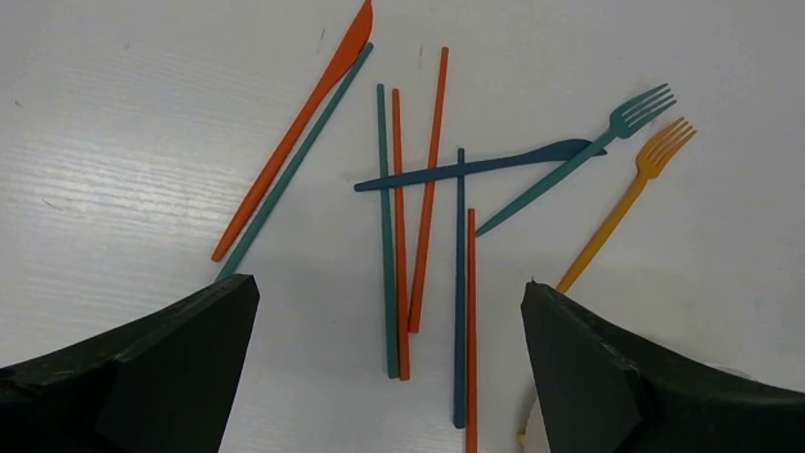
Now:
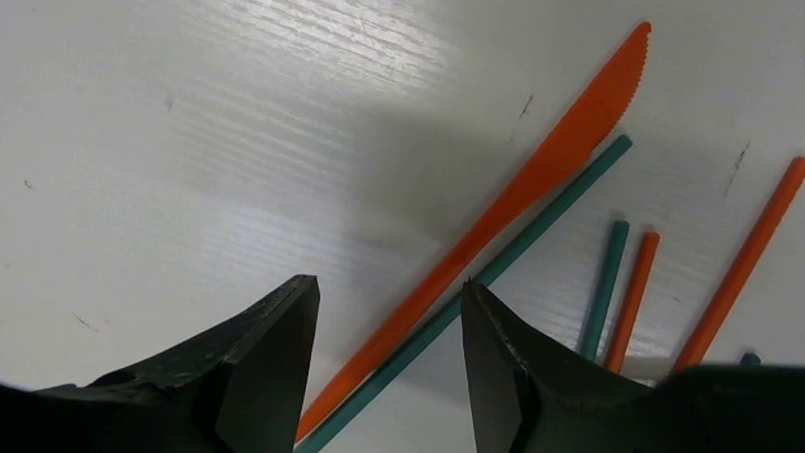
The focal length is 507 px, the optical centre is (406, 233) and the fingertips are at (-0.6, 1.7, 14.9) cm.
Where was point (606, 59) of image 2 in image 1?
[356, 13]
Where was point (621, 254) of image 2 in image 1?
[384, 101]
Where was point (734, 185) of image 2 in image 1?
[423, 63]
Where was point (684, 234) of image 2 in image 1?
[410, 89]
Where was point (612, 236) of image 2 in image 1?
[377, 91]
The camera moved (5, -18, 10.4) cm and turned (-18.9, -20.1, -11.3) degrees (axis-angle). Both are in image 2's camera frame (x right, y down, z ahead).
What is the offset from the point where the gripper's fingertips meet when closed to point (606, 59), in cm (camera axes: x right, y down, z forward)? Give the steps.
Match in image 1: (356, 13)
Lens distortion: small
Without the rotation = (356, 13) rotated by (18.9, 20.1, 11.3) degrees = (627, -236)
Disparity in y = -236 - 59 = -295 px
Pixels from centre = -236 - 233 = -469 px
Depth = (focal length * move down - pixels from centre * move ahead) / disparity = (507 * (-18) - (-469) * 10.4) / (-295) = (-9126 - (-4877.6)) / (-295) = -4248.4 / (-295) = 14.4 cm
Right of the camera = (x - centre x) * depth / focal length = (606 - 406) * 14.4 / 507 = 5.7 cm
Down from the camera = (y - centre y) * depth / focal length = (59 - 233) * 14.4 / 507 = -4.9 cm
Offset = (right, down, depth) - fingertips = (5.7, -4.9, 14.4) - (-0.6, 1.7, 14.9) = (6.3, -6.6, -0.5) cm
Between the fingers? no
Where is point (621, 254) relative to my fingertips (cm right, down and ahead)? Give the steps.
Match in image 1: (384, 101)
Lens distortion: small
Without the rotation = (384, 101) rotated by (18.9, 20.1, 11.3) degrees = (632, -101)
Disparity in y = -101 - 254 = -355 px
Pixels from centre = -101 - 233 = -334 px
Depth = (focal length * move down - pixels from centre * move ahead) / disparity = (507 * (-18) - (-334) * 10.4) / (-355) = (-9126 - (-3473.6)) / (-355) = -5652.4 / (-355) = 15.9 cm
Right of the camera = (x - centre x) * depth / focal length = (621 - 406) * 15.9 / 507 = 6.7 cm
Down from the camera = (y - centre y) * depth / focal length = (254 - 233) * 15.9 / 507 = 0.7 cm
Offset = (right, down, depth) - fingertips = (6.7, 0.7, 15.9) - (-0.6, 1.7, 14.9) = (7.3, -1.0, 1.0) cm
Between the fingers? no
